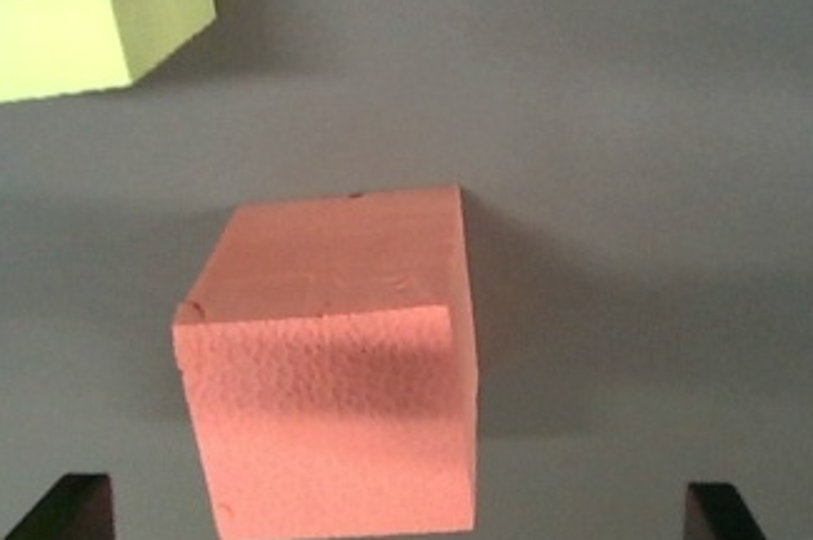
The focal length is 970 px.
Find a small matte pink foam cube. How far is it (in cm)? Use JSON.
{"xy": [328, 316], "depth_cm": 19.9}
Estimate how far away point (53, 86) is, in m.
0.188
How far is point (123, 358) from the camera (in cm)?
27.7
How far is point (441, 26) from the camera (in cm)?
24.1
